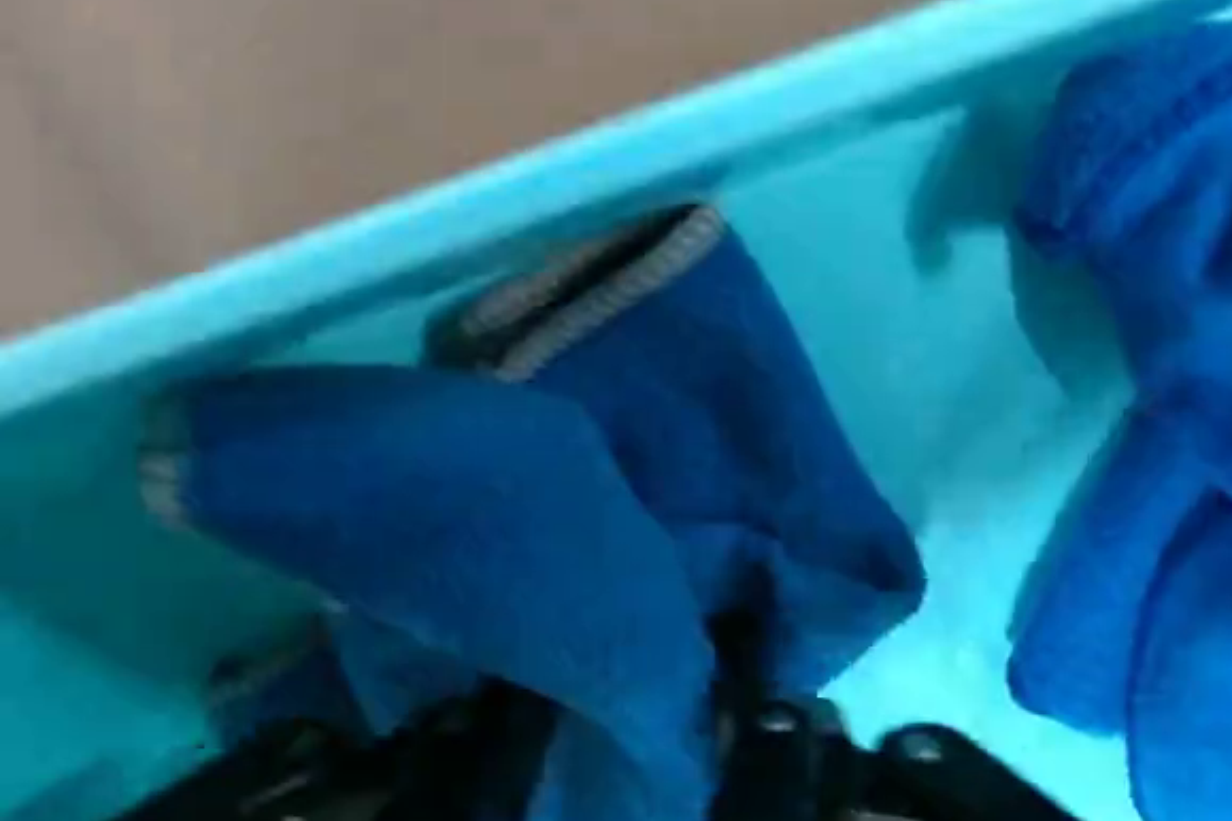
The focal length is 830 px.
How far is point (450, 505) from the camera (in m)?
0.108
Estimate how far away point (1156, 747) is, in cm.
15.3
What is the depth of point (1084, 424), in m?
0.159
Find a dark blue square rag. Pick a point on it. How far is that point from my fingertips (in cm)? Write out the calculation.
Where the fingertips would meet: at (640, 654), depth ≈ 15.6 cm
Dark blue square rag: at (537, 517), depth ≈ 11.2 cm
Ahead = object depth - fingertip depth = 11.2 - 15.6 = -4.4 cm
Right of the fingertips ≈ -1.2 cm
Down from the fingertips ≈ -3.3 cm
Distance = √(ahead² + right² + down²) = √((-4.4)² + (-1.2)² + (-3.3)²) = 5.6 cm
